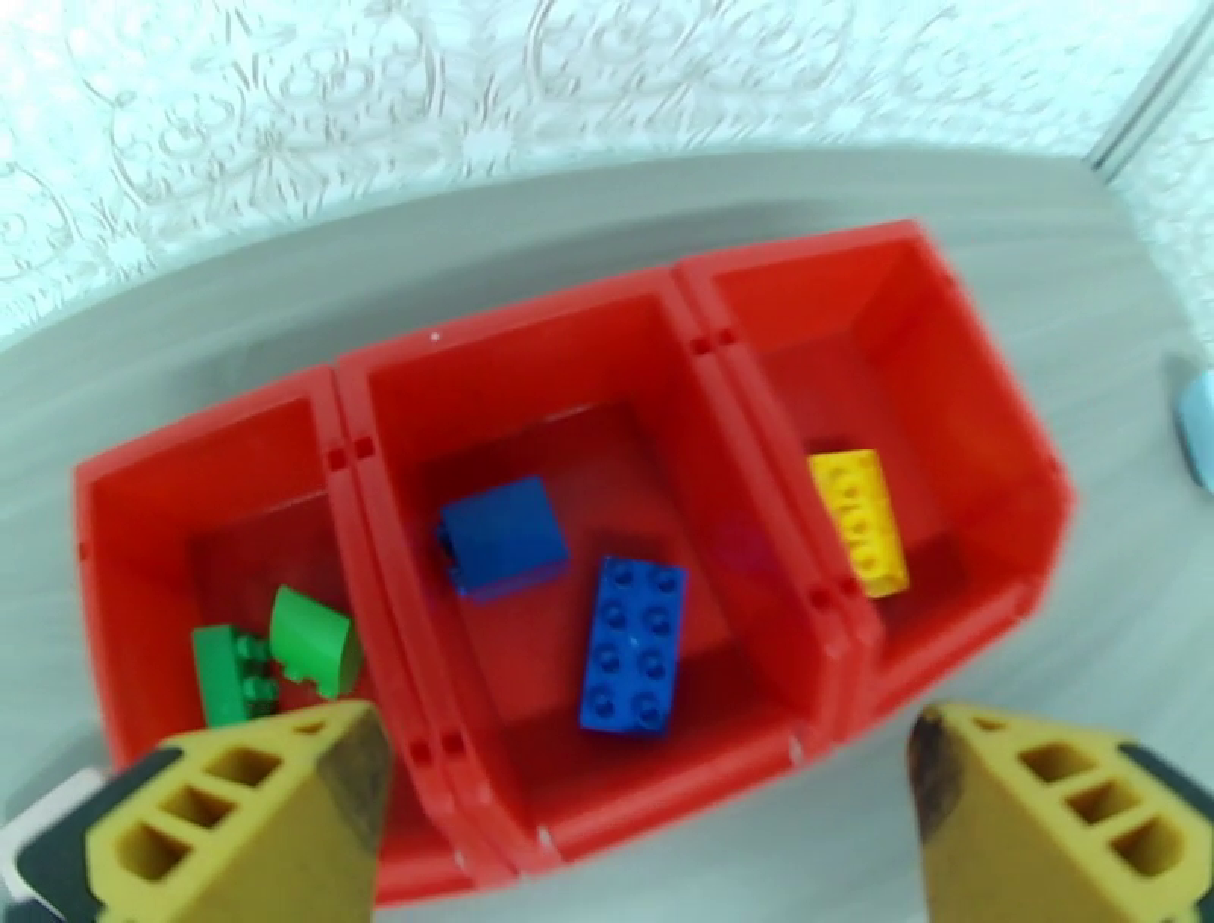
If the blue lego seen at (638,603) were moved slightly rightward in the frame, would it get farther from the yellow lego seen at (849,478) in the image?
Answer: no
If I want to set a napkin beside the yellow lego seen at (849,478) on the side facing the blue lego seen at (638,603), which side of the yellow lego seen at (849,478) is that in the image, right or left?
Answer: left
